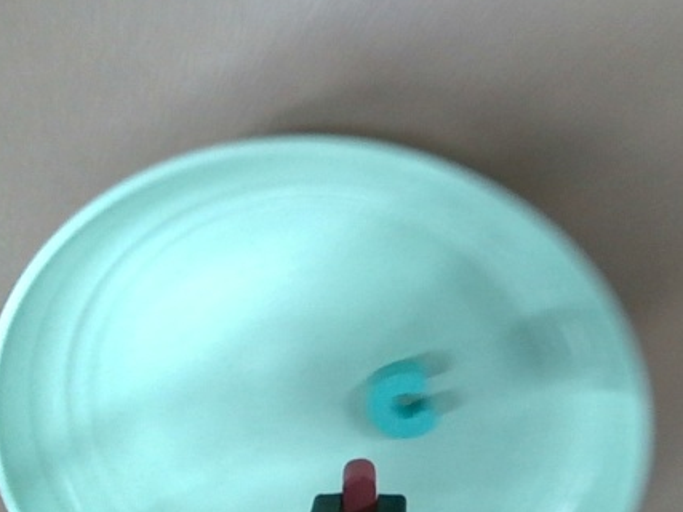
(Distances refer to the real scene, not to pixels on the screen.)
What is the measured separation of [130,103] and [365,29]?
2.68 inches

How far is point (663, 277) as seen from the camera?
18.3 cm

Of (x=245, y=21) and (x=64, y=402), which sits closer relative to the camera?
(x=245, y=21)

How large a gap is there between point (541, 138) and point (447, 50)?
3.6cm

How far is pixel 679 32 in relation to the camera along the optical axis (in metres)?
0.163

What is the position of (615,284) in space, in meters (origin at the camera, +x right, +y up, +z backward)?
(0.085, -0.009, -0.184)

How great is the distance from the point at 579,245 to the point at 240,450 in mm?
127

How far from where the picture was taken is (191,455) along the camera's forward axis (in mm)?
206

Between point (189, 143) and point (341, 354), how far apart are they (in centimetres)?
7.6

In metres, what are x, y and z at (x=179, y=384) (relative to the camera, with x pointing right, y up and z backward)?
(-0.051, -0.041, -0.199)

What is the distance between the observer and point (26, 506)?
0.194m

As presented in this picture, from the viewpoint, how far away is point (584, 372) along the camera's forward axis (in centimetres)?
17.7

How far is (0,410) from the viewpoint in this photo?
0.186m

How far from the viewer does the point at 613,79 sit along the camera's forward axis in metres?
0.168

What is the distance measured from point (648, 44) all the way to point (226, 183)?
12.0 centimetres

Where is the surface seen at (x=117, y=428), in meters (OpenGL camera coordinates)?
(-0.072, -0.056, -0.203)

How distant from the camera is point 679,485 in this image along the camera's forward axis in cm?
20.4

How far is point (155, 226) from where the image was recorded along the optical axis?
175 mm

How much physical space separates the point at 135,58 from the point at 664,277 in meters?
0.166

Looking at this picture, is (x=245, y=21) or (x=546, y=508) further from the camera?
(x=546, y=508)

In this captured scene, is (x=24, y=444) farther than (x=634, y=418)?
Yes
